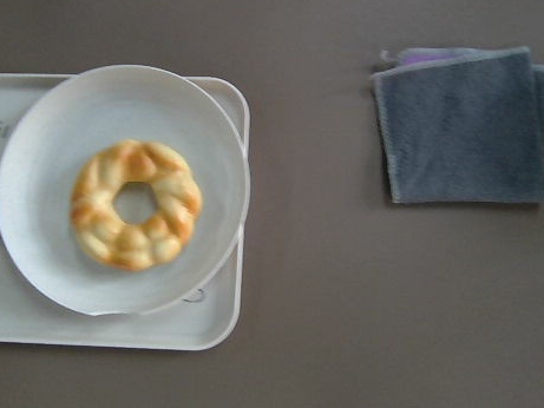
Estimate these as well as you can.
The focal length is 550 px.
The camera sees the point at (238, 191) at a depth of 43.0 centimetres.
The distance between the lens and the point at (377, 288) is 44.2 centimetres.
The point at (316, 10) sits 46.2 centimetres from the camera.
